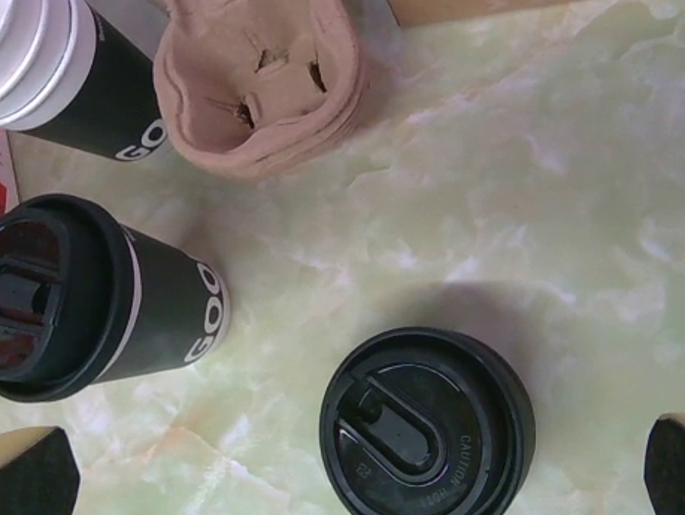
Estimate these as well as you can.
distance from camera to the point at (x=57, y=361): 0.23 m
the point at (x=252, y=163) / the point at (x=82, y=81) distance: 0.10 m
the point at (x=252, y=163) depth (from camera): 0.28 m
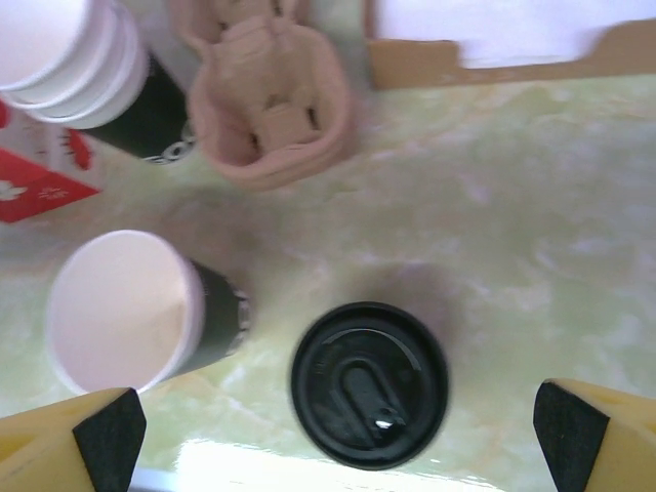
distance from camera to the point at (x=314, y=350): 0.22 m
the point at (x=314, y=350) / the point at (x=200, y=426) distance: 0.14 m
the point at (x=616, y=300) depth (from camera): 0.25 m
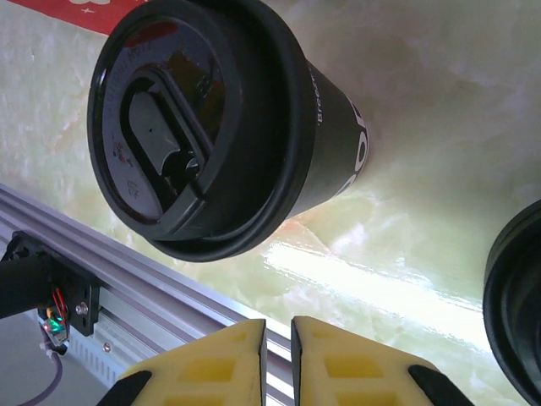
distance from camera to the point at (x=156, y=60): 0.09 m
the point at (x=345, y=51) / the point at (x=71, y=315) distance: 0.40 m
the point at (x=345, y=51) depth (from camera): 0.19 m
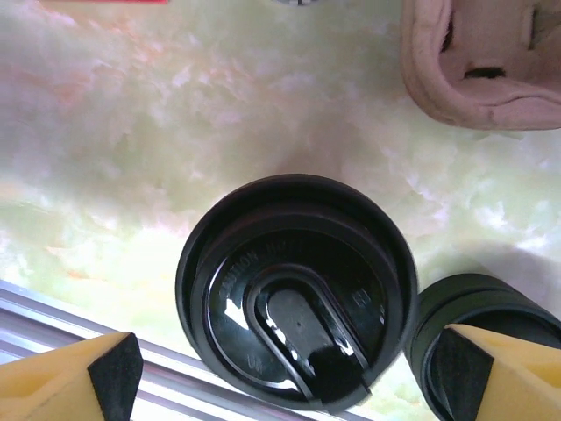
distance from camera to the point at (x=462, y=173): 0.22 m
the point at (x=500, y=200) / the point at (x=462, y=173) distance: 0.03 m
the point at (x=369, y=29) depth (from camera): 0.21 m
